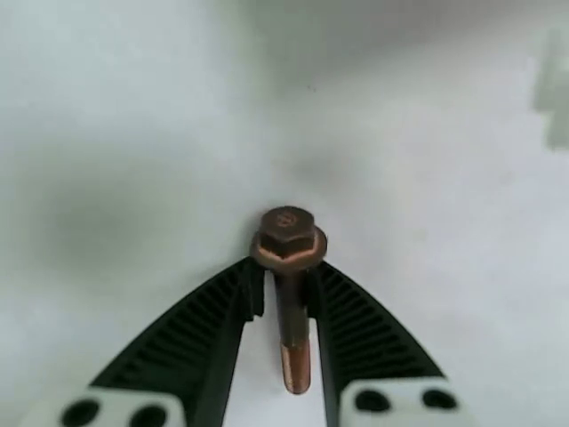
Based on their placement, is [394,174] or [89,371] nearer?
[394,174]

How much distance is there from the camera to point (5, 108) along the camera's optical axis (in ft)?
0.34

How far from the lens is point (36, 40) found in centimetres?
9.8

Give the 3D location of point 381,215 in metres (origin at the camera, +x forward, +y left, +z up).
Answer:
(0.123, -0.030, -0.001)

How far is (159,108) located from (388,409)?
8.9 cm

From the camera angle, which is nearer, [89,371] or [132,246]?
[132,246]

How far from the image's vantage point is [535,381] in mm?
160

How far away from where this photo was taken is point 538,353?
0.499 feet

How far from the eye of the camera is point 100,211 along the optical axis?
0.12 meters

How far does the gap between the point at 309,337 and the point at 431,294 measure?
45mm

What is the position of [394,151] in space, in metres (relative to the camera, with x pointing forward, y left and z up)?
(0.113, -0.031, 0.017)

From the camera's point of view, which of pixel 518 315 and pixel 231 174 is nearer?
pixel 231 174

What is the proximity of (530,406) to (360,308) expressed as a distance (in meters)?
0.12

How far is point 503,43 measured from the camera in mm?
99

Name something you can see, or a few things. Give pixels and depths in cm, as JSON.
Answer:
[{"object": "copper-coloured bolt", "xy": [290, 310], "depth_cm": 12.7}]

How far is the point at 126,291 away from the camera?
13.5cm

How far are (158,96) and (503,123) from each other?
0.304 ft

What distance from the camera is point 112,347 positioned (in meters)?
0.15
